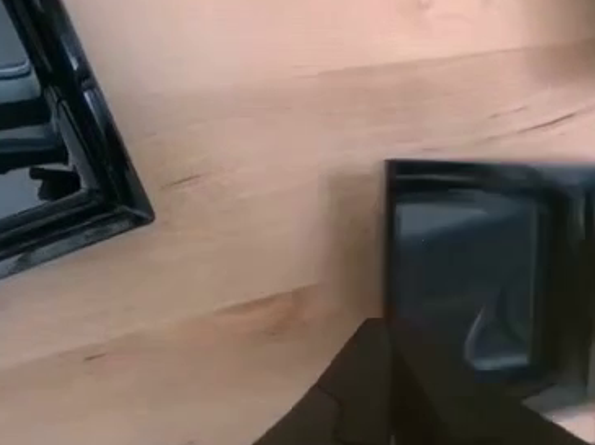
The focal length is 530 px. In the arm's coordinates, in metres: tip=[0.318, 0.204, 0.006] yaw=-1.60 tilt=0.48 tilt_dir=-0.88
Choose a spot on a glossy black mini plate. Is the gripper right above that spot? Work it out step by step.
Glossy black mini plate: at (498, 224)
Where the gripper would land: (356, 325)
Error right in the picture ~ 0.031 m
Error up in the picture ~ 0.025 m
Picture right, in the arm's axes = (cos(yaw), sin(yaw)) = (cos(-1.60), sin(-1.60)) = (-0.029, -1.000)
Picture up, in the arm's axes = (-sin(yaw), cos(yaw)) = (1.000, -0.029)
Move = error right * picture right + error up * picture up = 0.031 * (-0.029, -1.000) + 0.025 * (1.000, -0.029) = (0.024, -0.032) m
Target = tip + move = (0.318, 0.204) + (0.024, -0.032) = (0.342, 0.172) m
Distance to move = sqrt(0.024**2 + (-0.032)**2) = 0.040 m
Lined up (within 0.02 m)? 0.040 >= 0.02, so no
